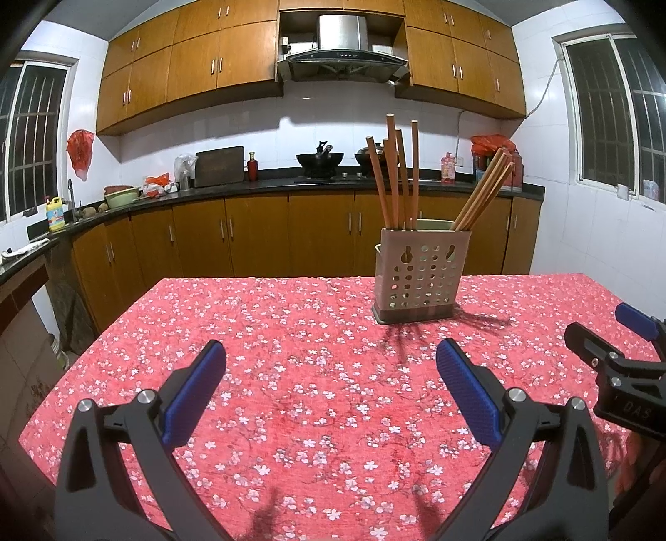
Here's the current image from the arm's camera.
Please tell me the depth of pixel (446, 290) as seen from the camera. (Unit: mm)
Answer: 362mm
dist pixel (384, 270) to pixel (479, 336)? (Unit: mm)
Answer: 177mm
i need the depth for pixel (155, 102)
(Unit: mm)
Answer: 1217mm
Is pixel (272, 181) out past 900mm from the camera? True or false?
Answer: true
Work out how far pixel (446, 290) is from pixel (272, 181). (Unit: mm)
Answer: 1515mm
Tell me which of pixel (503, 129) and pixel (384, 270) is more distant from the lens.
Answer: pixel (503, 129)
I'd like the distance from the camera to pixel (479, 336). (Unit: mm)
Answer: 326mm
